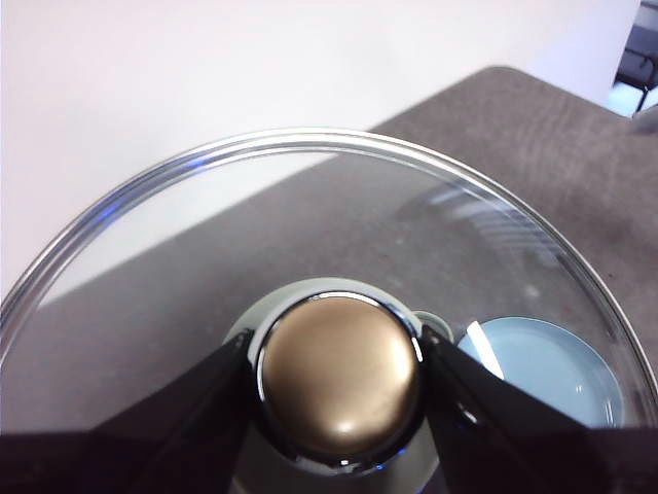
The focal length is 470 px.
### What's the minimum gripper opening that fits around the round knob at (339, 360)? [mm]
Best guess: 34 millimetres.

